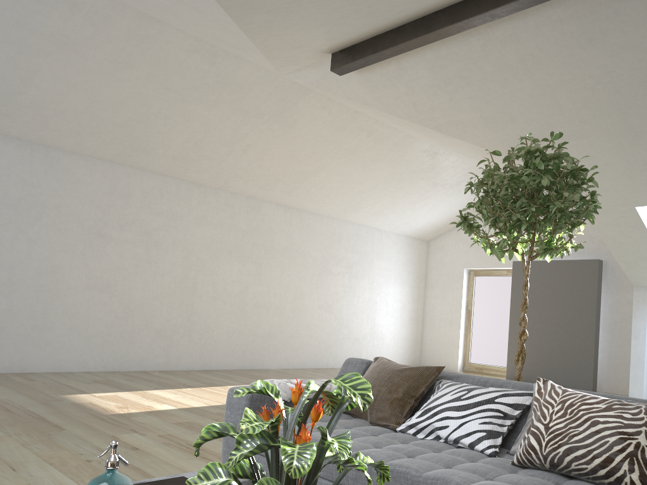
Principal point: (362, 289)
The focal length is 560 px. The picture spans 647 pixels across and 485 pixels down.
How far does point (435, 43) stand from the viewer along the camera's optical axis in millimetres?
5308

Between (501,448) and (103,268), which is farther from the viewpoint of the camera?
(103,268)

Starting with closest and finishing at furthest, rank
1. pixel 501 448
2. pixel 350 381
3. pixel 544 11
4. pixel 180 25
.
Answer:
1. pixel 350 381
2. pixel 501 448
3. pixel 544 11
4. pixel 180 25

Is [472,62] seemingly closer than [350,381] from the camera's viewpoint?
No

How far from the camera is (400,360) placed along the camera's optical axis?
11.8 meters

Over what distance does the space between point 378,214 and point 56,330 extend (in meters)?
5.81

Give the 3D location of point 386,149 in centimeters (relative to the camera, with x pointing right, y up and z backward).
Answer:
(36, 211, -850)

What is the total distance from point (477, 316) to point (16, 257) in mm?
8235

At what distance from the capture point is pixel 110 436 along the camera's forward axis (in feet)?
12.7

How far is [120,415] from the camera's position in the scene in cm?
459

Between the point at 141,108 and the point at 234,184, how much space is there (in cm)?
214

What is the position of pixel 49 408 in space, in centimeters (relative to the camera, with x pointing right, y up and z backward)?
(-260, -100, -466)

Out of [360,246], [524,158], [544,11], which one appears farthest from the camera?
[360,246]

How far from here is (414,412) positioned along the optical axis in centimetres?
289

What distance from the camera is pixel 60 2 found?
5057mm

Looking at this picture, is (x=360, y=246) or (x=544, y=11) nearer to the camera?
(x=544, y=11)

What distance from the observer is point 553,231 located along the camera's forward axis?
2900 millimetres

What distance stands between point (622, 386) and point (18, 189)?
9262 millimetres

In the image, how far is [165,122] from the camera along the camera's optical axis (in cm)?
689

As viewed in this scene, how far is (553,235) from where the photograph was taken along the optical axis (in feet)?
9.50

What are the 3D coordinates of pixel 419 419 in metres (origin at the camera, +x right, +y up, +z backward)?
(0.26, -0.60, -2.57)

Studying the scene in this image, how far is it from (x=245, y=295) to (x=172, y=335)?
1.37m

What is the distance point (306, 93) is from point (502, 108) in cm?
246
